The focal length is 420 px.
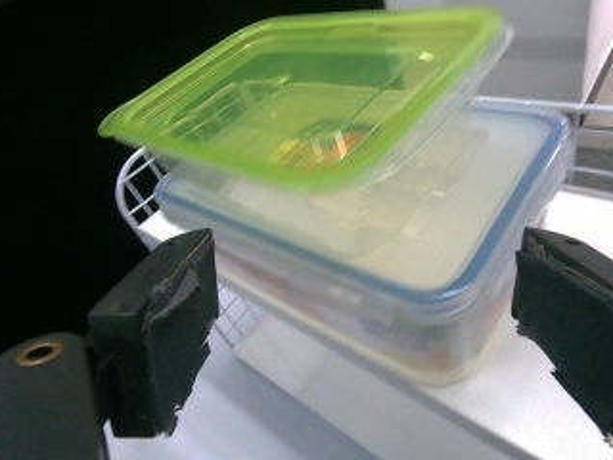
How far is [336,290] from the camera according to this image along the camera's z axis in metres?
0.17

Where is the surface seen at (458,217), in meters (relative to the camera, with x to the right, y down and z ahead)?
(0.059, -0.005, 0.157)

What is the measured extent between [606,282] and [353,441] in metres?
0.35

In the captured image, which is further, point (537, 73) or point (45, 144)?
point (537, 73)

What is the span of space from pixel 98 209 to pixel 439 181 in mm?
1178

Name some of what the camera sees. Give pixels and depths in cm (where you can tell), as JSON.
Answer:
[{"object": "blue-rimmed lid", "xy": [433, 259], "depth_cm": 14.6}, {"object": "green lid", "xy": [318, 91]}]

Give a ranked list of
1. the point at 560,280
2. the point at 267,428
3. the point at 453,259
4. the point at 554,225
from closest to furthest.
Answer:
1. the point at 560,280
2. the point at 453,259
3. the point at 554,225
4. the point at 267,428

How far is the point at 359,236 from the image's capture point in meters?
0.17

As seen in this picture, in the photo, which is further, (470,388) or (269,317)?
(269,317)

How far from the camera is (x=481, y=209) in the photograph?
0.16 meters

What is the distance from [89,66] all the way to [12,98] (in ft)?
0.60

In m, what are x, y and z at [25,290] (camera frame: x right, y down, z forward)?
(-0.725, 0.156, 1.117)

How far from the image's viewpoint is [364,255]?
0.517 feet

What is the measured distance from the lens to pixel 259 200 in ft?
0.67

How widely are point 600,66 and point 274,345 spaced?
178.8cm

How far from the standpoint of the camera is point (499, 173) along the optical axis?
166 mm

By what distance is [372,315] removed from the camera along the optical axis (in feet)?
0.51

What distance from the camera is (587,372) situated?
0.07m
